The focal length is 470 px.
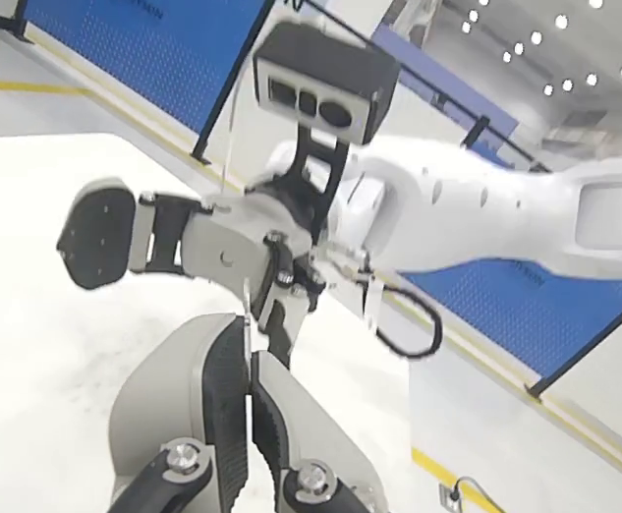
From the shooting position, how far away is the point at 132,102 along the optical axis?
11.475 ft

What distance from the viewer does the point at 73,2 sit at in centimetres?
331.0

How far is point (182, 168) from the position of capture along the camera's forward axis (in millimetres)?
3152

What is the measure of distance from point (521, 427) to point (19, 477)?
3184 millimetres

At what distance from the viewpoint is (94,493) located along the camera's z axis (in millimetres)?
245

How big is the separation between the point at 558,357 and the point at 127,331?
3727 millimetres

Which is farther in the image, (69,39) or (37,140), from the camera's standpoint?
(69,39)

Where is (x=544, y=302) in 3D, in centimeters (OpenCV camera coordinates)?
(161.0, 32.0, 338.1)

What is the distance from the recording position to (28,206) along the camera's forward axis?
0.44 metres

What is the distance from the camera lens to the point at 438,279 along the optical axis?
347.3 cm

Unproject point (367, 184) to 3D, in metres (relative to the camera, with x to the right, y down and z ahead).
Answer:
(0.043, -0.055, 0.397)

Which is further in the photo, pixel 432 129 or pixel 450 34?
pixel 450 34

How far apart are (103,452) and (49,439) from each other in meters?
0.03

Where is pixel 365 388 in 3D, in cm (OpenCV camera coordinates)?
(6.9, 16.2, 57.3)

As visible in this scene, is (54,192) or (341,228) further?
(54,192)

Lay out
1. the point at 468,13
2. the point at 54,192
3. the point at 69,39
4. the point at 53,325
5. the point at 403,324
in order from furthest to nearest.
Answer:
the point at 468,13
the point at 69,39
the point at 403,324
the point at 54,192
the point at 53,325

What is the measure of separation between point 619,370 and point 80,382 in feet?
13.23

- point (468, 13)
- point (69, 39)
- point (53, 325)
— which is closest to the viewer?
point (53, 325)

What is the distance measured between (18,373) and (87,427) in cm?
5.8

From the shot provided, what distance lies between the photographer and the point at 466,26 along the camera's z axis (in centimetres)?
706.9

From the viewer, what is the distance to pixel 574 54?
273.38 inches

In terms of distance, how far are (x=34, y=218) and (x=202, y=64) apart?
3.18 metres

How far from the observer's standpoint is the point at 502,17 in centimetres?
695.0
